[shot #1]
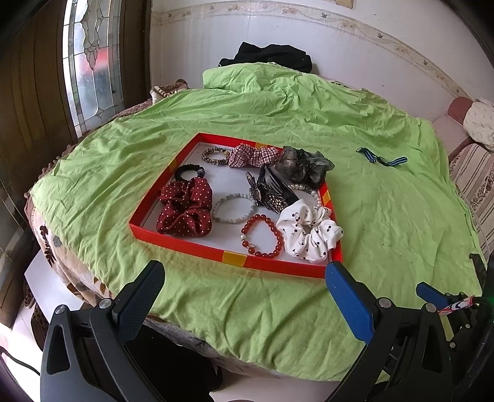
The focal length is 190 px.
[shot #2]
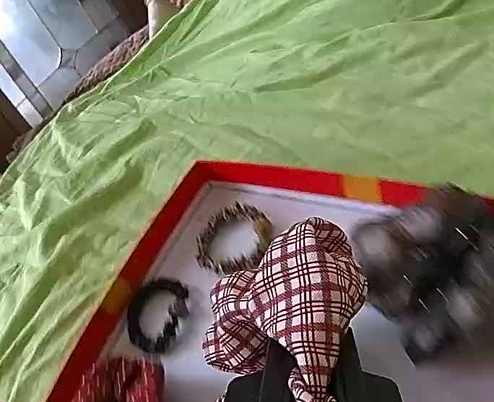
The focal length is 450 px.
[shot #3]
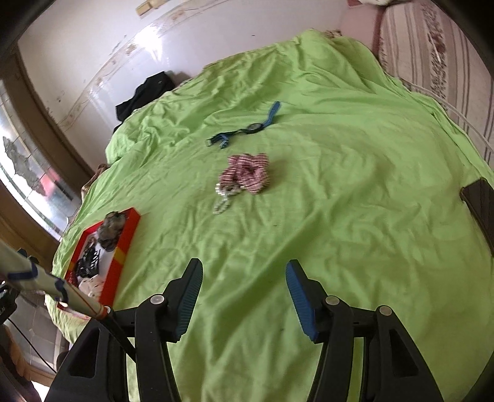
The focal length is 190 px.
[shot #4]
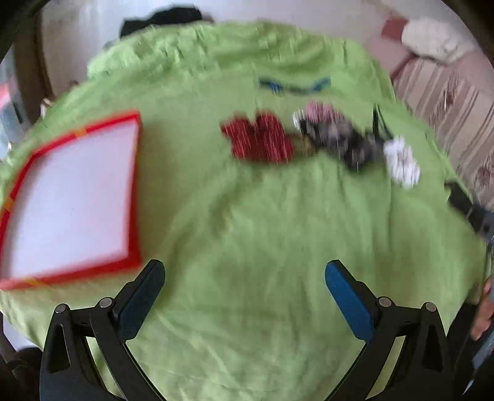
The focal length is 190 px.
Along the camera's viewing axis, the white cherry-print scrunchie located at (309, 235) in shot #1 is 22.2 centimeters out.
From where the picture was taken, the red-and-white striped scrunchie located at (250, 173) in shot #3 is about 29.1 centimeters away.
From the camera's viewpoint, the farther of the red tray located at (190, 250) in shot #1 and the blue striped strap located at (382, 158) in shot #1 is the blue striped strap.
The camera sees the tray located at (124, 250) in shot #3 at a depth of 31.8 centimeters.
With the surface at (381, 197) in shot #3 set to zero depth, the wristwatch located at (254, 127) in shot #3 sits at 25.4 centimeters.
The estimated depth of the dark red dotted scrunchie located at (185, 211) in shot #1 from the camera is 23.1 centimeters.
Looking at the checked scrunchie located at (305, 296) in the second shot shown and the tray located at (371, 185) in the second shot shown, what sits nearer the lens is the checked scrunchie.
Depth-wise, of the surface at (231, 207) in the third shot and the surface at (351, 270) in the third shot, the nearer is the surface at (351, 270) in the third shot.
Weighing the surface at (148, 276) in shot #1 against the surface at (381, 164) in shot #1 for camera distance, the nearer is the surface at (148, 276) in shot #1.
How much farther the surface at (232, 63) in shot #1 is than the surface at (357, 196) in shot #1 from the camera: 33.1 centimeters.
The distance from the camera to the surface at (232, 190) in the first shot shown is 30.1 centimeters.
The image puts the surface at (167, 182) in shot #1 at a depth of 28.7 centimeters.
